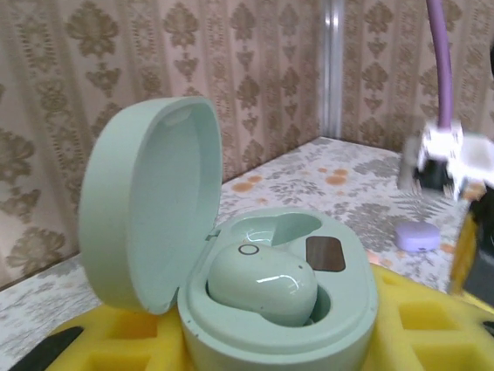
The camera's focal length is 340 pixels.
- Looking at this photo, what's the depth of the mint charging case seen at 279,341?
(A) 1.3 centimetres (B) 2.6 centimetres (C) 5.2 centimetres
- C
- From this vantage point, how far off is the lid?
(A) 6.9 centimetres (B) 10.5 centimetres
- A
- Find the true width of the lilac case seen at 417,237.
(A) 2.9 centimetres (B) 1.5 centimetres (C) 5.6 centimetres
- C
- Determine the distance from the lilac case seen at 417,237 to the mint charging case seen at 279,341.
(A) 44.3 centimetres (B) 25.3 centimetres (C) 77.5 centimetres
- A
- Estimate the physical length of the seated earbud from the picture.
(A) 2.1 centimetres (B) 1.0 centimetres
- A
